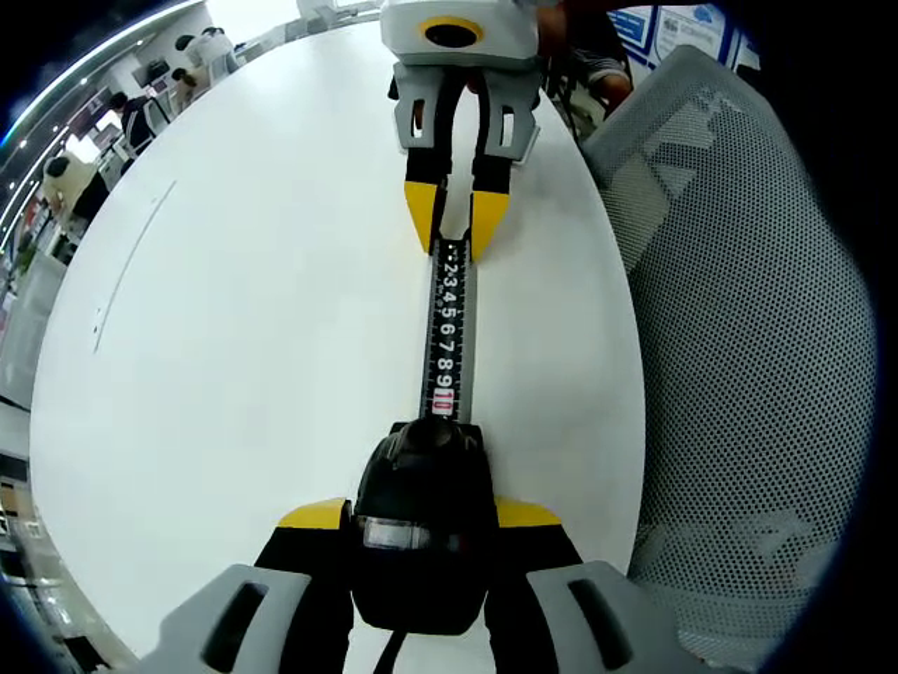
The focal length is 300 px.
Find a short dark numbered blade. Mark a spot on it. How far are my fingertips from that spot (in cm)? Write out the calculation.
Where the fingertips would meet: pixel (442, 494), depth: about 11.6 cm
Short dark numbered blade: pixel (451, 323), depth: about 17.8 cm
Forward = object depth - fingertip depth = 17.8 - 11.6 = 6.2 cm
Right of the fingertips: about 0.7 cm
Down from the fingertips: about -7.8 cm
Total distance = sqrt(forward^2 + right^2 + down^2) = sqrt(6.2^2 + 0.7^2 + (-7.8)^2) = 10.0 cm
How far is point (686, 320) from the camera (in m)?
0.157
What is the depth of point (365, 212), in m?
0.218
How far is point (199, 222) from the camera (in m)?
0.262
